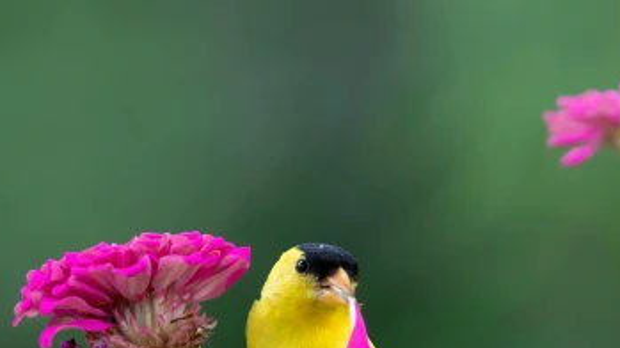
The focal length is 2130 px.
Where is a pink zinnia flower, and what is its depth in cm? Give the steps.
Pixel: (134, 302)
Opposite edges: (15, 325), (249, 265)
Apparent size = √((249 - 15)² + (325 - 265)²) = 242 px
Actual size ≈ 6.7 cm
Depth = focal length × actual size / apparent size = 2130 × 6.7 / 242 = 59.0 cm
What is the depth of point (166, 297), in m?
0.598
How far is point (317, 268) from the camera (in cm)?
71.8
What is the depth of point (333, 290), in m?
0.718
